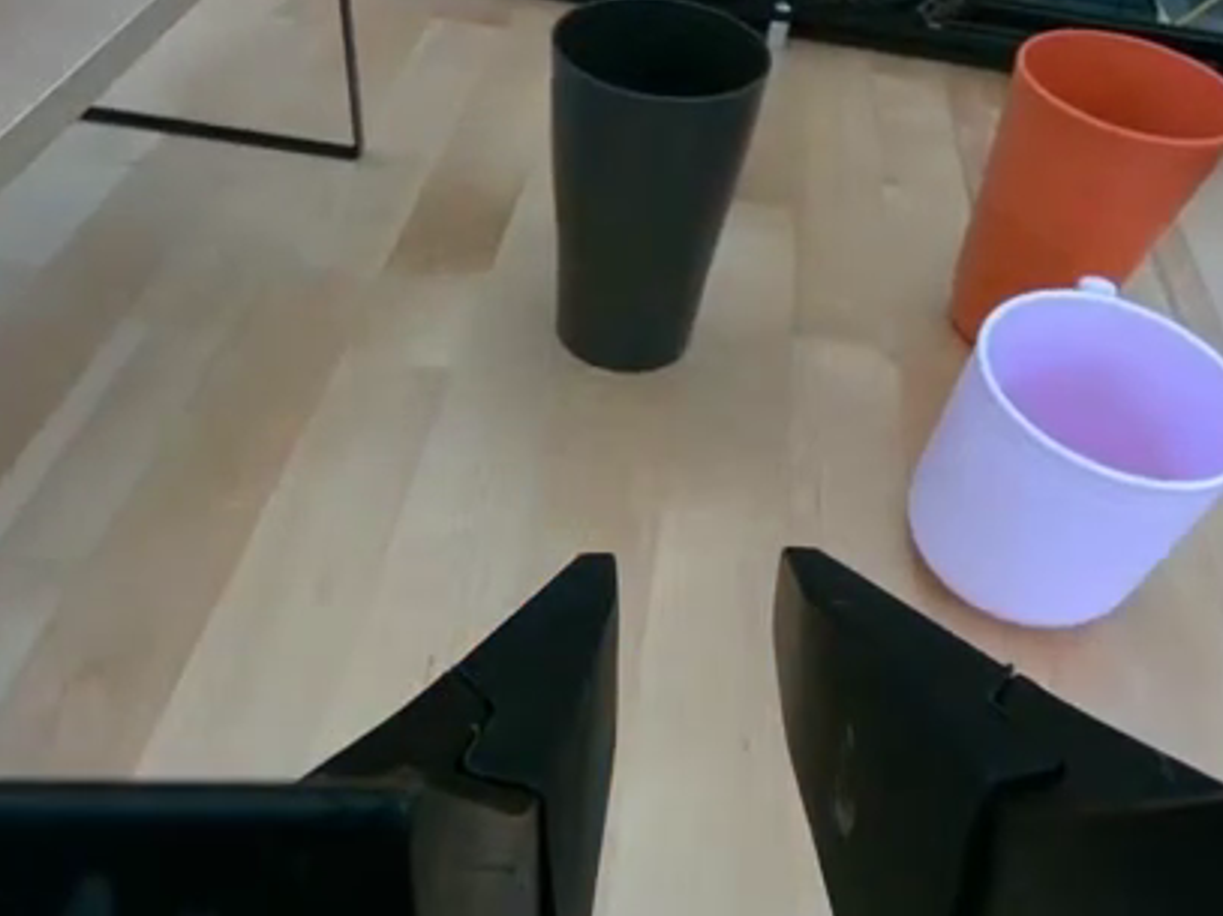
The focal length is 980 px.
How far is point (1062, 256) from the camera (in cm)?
38.8
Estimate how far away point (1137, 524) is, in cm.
28.7
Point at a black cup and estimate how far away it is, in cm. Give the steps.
Location: (662, 67)
Edge pixels: (557, 184), (734, 184)
Size in pixels = 734 - 557 = 177 px
Real size ≈ 6.5 cm
Distance from the camera = focal length × real size / size in pixels = 980 × 6.5 / 177 = 36.0 cm
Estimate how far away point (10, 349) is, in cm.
39.0
